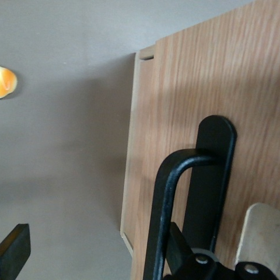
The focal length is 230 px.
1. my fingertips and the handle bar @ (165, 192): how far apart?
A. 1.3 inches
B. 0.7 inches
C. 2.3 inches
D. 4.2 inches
C. 2.3 inches
